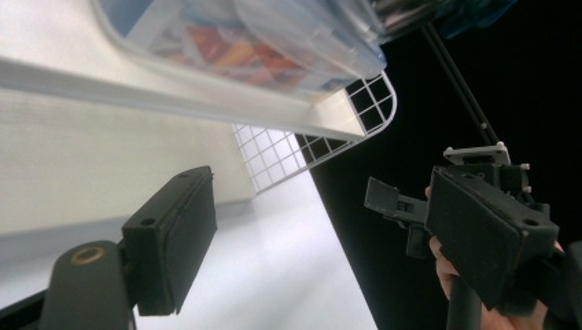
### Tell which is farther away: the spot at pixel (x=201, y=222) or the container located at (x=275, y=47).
the container located at (x=275, y=47)

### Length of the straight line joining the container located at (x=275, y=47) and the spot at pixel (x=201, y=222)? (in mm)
approx. 99mm

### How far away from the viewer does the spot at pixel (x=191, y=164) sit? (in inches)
approx. 15in

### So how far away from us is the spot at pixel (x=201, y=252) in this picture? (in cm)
approx. 9cm

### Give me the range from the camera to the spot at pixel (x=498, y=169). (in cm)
approx. 26cm

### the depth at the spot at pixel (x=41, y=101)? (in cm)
approx. 27cm

